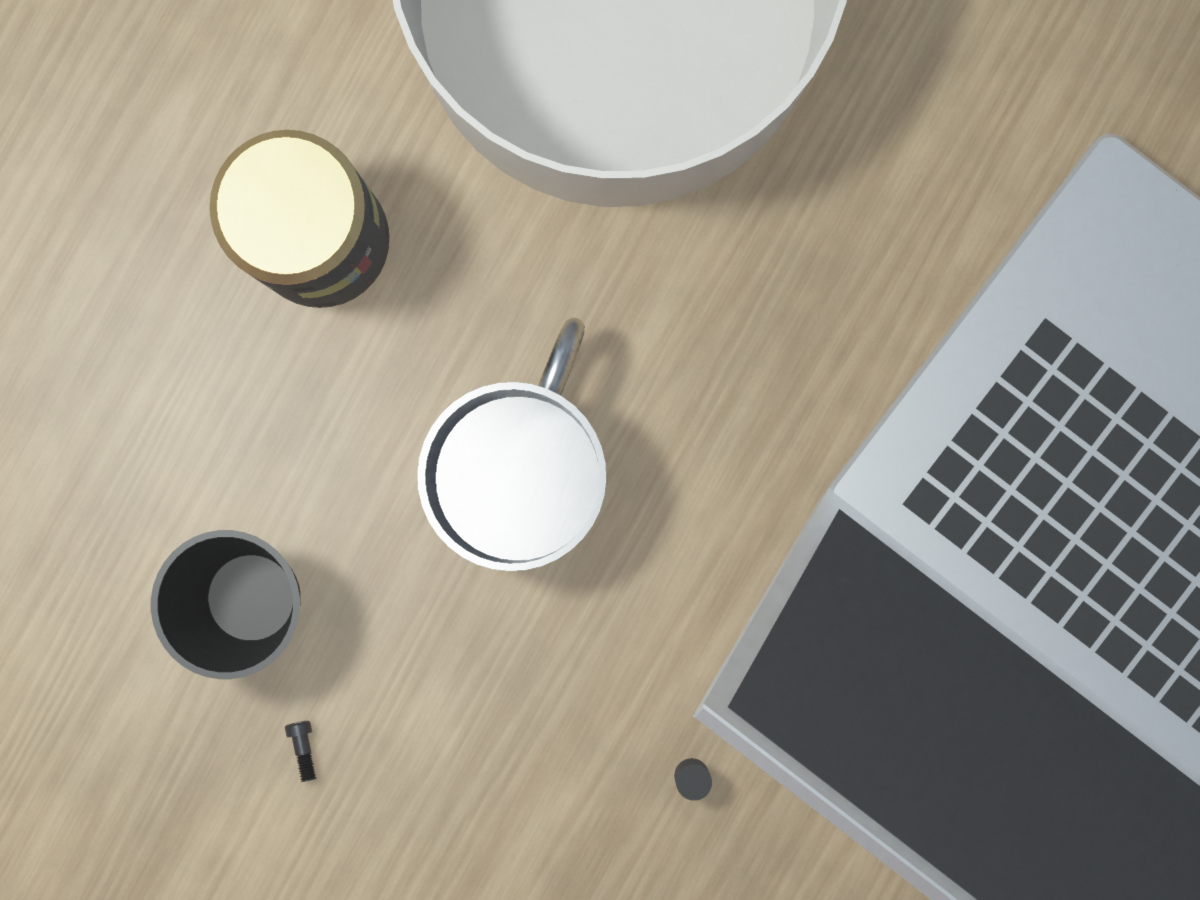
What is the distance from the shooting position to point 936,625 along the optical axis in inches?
40.40

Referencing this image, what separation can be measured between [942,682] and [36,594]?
0.428 meters

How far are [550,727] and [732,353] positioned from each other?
0.198 metres

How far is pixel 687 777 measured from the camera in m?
1.045

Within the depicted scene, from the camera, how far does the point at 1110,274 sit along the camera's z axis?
106.5cm

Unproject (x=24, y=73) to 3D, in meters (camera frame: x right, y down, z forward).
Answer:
(-0.275, -0.180, 1.079)

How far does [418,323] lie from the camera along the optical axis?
1076 mm

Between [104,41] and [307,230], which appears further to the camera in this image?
[104,41]

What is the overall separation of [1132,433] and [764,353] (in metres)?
0.177

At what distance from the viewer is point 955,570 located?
3.481 ft

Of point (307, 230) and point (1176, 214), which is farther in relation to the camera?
point (1176, 214)

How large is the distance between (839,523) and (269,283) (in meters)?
0.284

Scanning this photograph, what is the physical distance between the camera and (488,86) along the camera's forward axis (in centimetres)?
107.5

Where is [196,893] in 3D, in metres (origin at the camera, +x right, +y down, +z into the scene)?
(-0.191, 0.210, 1.069)

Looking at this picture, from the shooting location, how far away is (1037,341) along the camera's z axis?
1.063 meters

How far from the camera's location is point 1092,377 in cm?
106.2

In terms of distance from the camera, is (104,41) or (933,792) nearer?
(933,792)
